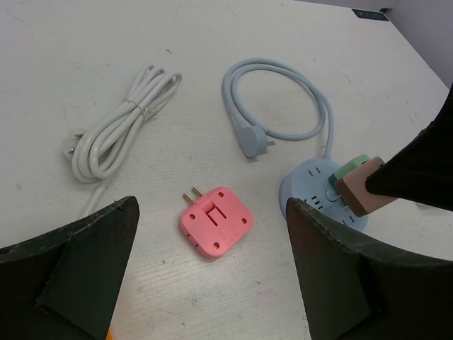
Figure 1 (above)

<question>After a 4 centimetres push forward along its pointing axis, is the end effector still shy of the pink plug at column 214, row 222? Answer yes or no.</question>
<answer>Yes.</answer>
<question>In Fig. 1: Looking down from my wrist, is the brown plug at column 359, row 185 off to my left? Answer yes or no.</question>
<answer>No.</answer>
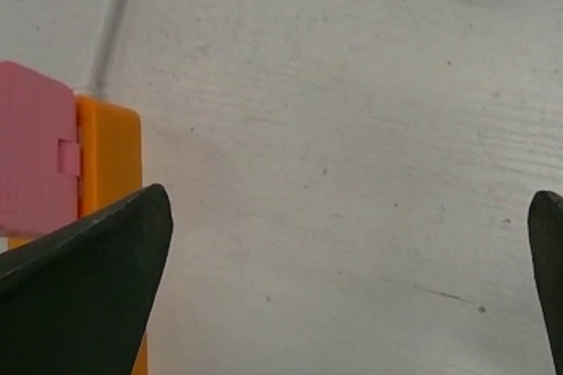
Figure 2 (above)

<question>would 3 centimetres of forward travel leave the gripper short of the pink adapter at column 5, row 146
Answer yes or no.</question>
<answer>Yes.</answer>
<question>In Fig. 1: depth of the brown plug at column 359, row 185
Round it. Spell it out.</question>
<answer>Twenty-five centimetres.</answer>
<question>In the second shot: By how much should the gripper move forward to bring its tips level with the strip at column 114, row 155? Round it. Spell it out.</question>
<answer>Nine centimetres.</answer>
